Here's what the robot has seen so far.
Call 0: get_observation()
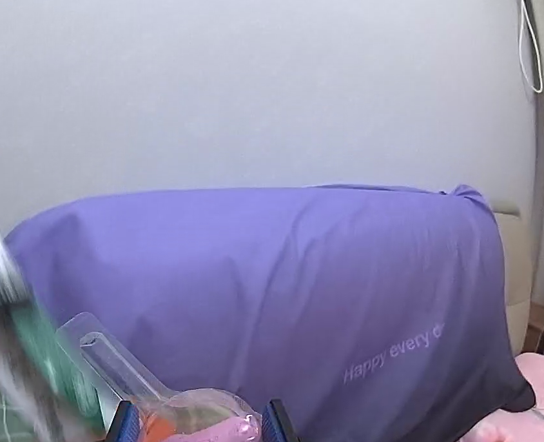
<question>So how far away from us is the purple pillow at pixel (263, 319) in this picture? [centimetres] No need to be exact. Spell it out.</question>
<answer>forty-nine centimetres</answer>
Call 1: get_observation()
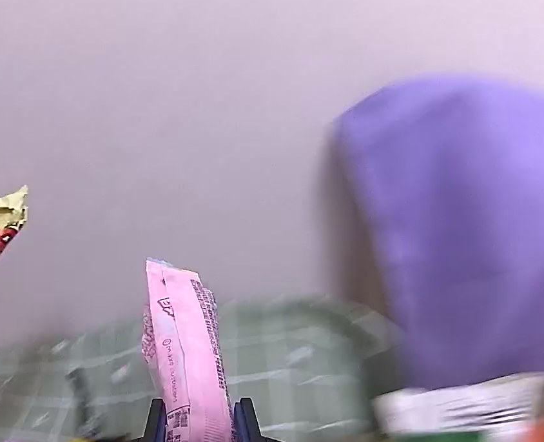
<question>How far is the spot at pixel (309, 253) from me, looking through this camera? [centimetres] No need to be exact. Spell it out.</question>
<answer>forty-two centimetres</answer>
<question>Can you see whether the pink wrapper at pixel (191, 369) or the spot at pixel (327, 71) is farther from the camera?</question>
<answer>the spot at pixel (327, 71)</answer>
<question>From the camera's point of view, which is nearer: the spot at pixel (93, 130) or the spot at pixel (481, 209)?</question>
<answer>the spot at pixel (481, 209)</answer>
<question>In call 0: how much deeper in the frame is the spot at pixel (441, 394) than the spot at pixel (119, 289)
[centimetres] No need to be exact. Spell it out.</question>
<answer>thirty-two centimetres</answer>
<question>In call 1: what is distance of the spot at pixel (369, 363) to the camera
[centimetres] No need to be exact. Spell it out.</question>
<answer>thirty-seven centimetres</answer>
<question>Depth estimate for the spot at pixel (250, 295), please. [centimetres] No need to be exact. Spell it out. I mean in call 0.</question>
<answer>forty-nine centimetres</answer>
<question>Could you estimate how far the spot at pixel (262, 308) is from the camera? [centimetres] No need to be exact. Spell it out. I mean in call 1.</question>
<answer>forty centimetres</answer>
